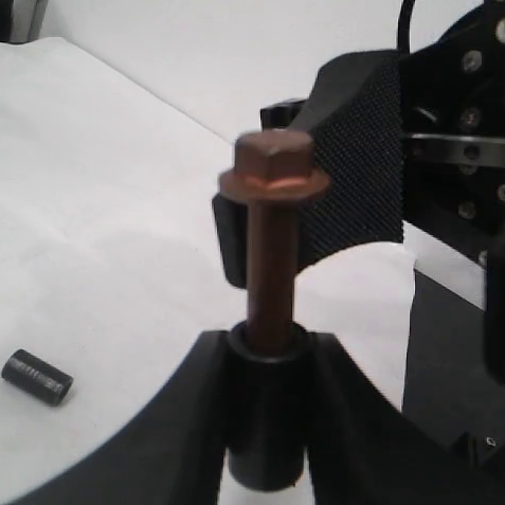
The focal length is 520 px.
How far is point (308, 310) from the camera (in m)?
0.46
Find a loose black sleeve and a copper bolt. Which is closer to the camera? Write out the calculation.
Loose black sleeve: at (36, 379), depth: about 27.2 cm
Copper bolt: at (273, 235), depth: about 9.2 cm
Depths: 9.2 < 27.2
Closer to the camera: copper bolt
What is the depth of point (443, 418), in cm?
42.8
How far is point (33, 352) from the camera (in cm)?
30.0
